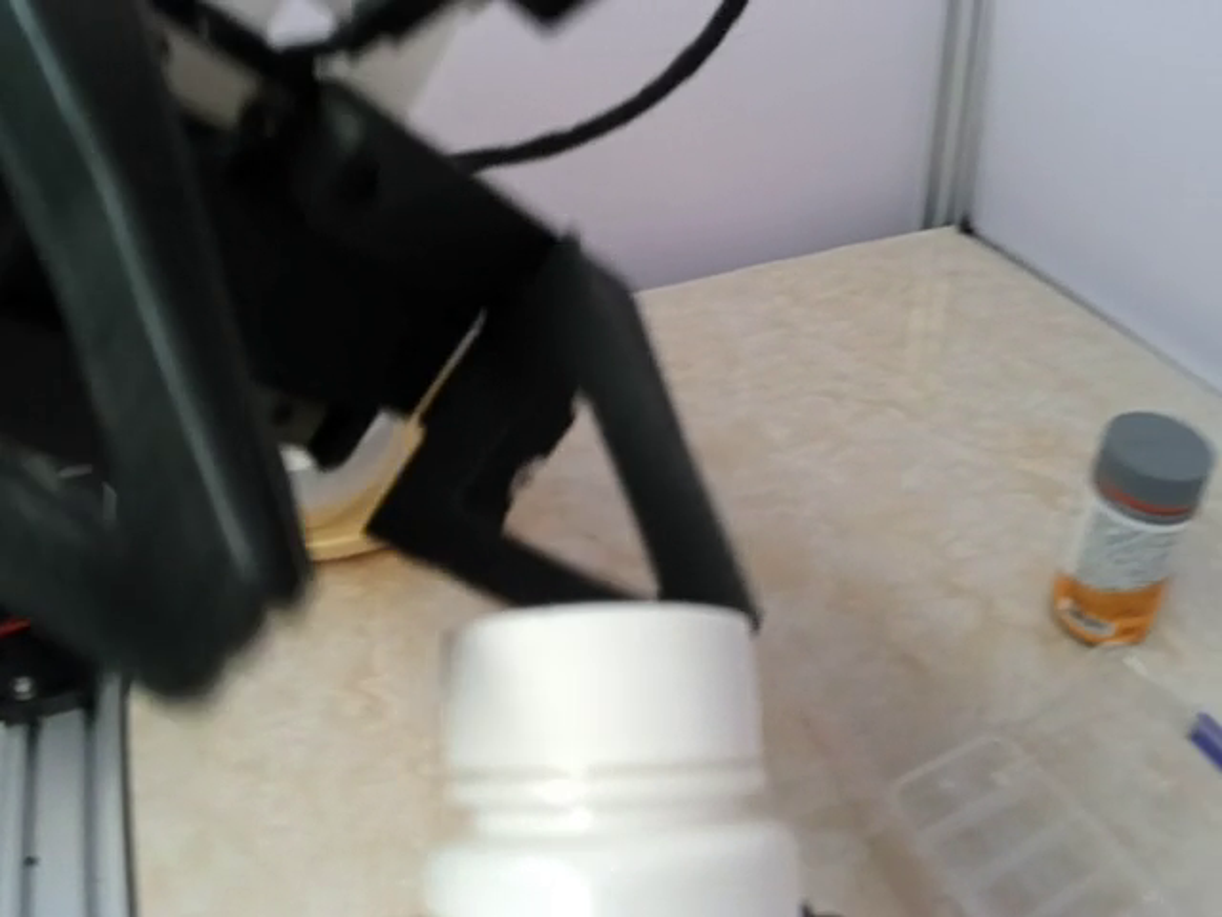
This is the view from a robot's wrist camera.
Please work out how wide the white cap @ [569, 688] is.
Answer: About 0.5in
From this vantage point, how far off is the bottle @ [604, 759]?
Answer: About 2.8in
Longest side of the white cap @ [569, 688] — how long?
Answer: About 1.0in
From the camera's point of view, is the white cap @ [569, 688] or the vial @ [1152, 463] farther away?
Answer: The vial
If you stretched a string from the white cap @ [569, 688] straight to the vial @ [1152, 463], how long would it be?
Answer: About 15.5in
